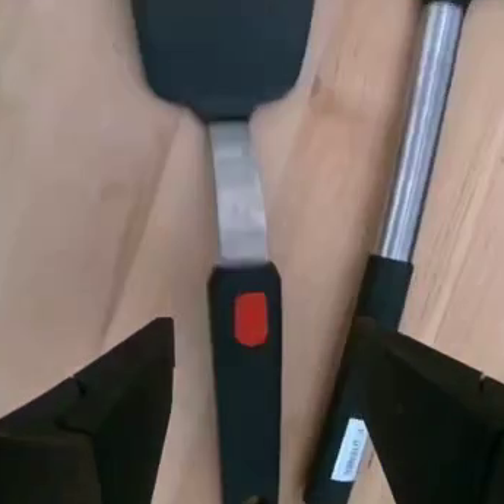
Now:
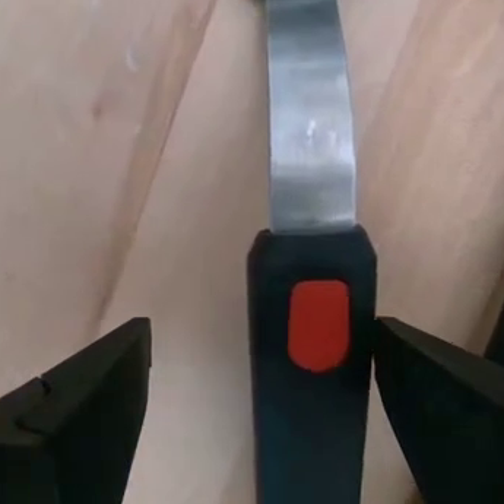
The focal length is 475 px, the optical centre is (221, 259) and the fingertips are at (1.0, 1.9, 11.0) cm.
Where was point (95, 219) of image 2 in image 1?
[103, 263]
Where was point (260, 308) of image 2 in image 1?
[216, 313]
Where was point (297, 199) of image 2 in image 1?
[234, 247]
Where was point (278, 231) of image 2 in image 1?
[225, 266]
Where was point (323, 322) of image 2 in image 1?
[254, 317]
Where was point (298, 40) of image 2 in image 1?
[230, 151]
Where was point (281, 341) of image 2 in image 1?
[230, 331]
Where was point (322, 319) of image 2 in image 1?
[253, 315]
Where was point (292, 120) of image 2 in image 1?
[229, 201]
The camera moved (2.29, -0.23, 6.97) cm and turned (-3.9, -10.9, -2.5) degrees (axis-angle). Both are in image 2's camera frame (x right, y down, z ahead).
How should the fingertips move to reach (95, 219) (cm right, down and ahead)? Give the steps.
Match in image 1: (103, 263)
Lens distortion: small
Corrected for the turn = (103, 263) rotated by (3.9, 10.9, 2.5) degrees = (196, 228)
Parallax in x = 196 - 95 = 101 px
Pixels from centre = 196 - 221 = -25 px
Depth = (focal length * move right - pixels from centre * move ahead) / parallax = (475 * 2.29 - (-25) * 6.97) / 101 = (1087.75 - (-174.25)) / 101 = 1262 / 101 = 12.5 cm
Right of the camera = (x - centre x) * depth / focal length = (95 - 221) * 12.5 / 475 = -3.3 cm
Down from the camera = (y - centre y) * depth / focal length = (219 - 259) * 12.5 / 475 = -1.1 cm
Offset = (right, down, depth) - fingertips = (-3.3, -1.1, 12.5) - (1.0, 1.9, 11.0) = (-4.3, -3.0, 1.5) cm
Between the fingers? no
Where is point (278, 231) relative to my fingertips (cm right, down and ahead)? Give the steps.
Match in image 1: (225, 266)
Lens distortion: small
Corrected for the turn = (225, 266) rotated by (3.9, 10.9, 2.5) degrees = (317, 236)
Parallax in x = 317 - 278 = 39 px
Pixels from centre = 317 - 221 = 96 px
Depth = (focal length * move right - pixels from centre * move ahead) / parallax = (475 * 2.29 - 96 * 6.97) / 39 = (1087.75 - 669.12) / 39 = 418.63 / 39 = 10.7 cm
Right of the camera = (x - centre x) * depth / focal length = (278 - 221) * 10.7 / 475 = 1.3 cm
Down from the camera = (y - centre y) * depth / focal length = (231 - 259) * 10.7 / 475 = -0.6 cm
Offset = (right, down, depth) - fingertips = (1.3, -0.6, 10.7) - (1.0, 1.9, 11.0) = (0.3, -2.5, -0.3) cm
Between the fingers? no
